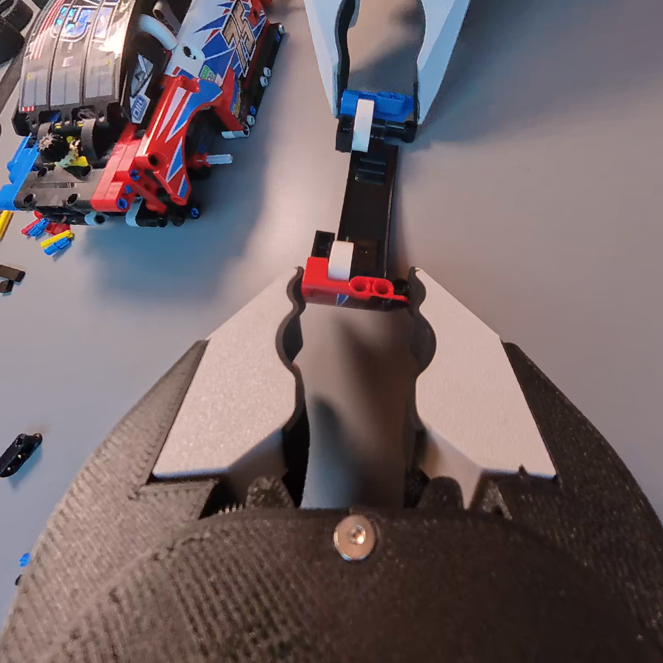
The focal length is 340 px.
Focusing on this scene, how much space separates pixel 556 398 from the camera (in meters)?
0.075

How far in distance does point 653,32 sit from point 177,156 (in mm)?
240

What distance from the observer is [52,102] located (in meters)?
0.177

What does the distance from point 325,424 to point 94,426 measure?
0.126 m

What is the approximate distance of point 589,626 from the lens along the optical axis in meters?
0.043

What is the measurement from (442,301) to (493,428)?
4.7cm

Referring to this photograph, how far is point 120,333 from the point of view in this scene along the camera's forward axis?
204mm

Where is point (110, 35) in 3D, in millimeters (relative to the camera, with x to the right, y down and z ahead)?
(-106, -143, 162)

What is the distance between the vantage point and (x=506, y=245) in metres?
0.143

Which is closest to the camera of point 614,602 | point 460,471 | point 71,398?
point 614,602

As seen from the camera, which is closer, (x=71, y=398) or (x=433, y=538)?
(x=433, y=538)

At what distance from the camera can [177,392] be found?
0.269 ft

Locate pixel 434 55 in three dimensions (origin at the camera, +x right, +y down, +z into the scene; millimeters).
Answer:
(47, -127, 143)

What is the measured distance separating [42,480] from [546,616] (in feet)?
0.759

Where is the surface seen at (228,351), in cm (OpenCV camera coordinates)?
(-2.7, 0.5, 9.3)

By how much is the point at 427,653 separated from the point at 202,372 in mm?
67

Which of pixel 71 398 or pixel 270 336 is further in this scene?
pixel 71 398

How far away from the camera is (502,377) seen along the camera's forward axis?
8.1 cm

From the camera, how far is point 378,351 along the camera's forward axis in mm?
151

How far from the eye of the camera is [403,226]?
0.162 metres

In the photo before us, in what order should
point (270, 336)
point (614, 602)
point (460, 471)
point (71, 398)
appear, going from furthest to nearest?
point (71, 398)
point (270, 336)
point (460, 471)
point (614, 602)

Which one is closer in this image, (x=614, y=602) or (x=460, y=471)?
(x=614, y=602)

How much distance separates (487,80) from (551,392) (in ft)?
0.577
